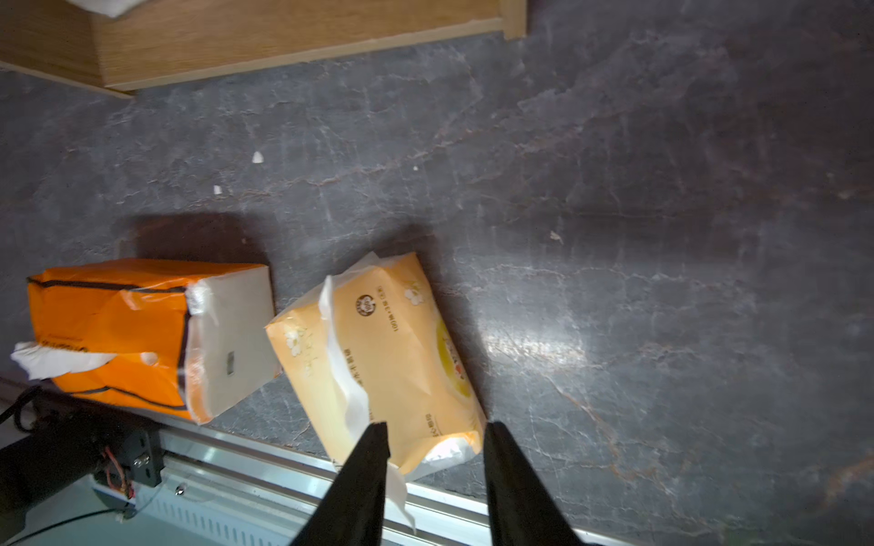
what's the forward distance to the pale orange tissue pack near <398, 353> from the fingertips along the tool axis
Around 66 millimetres to go.
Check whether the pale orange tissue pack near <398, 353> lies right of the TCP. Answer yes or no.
no
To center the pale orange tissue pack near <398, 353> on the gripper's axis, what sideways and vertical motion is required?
Shift 19 millimetres left and 25 millimetres down.
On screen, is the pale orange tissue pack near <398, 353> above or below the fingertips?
In the frame, the pale orange tissue pack near <398, 353> is above the fingertips.
